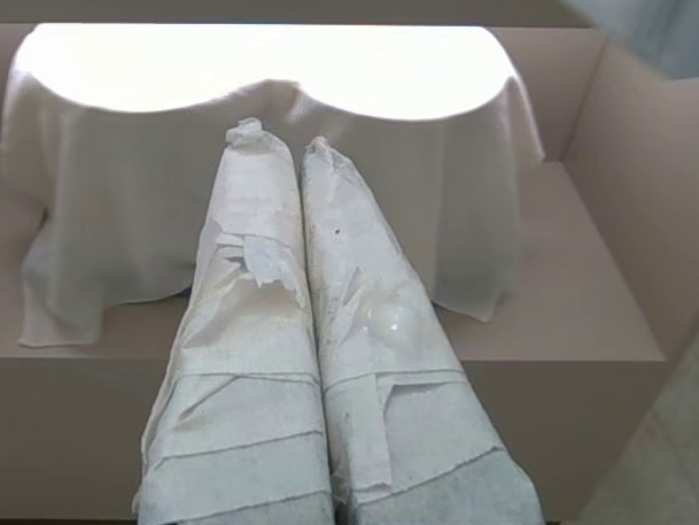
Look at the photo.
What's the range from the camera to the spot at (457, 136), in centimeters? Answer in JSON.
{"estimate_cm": 72}
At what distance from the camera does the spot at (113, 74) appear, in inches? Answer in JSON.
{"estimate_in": 28}
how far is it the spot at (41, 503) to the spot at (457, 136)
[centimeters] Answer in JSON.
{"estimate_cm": 72}
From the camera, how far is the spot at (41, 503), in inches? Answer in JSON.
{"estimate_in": 38}
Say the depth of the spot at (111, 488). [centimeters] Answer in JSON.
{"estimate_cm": 96}
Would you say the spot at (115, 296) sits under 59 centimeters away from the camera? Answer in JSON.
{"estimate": false}
